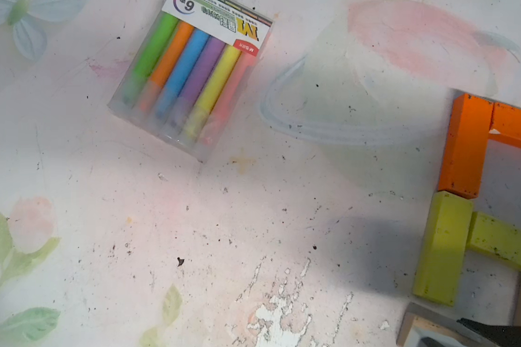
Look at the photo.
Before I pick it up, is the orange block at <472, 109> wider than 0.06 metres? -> No
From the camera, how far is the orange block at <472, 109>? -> 11.6 inches
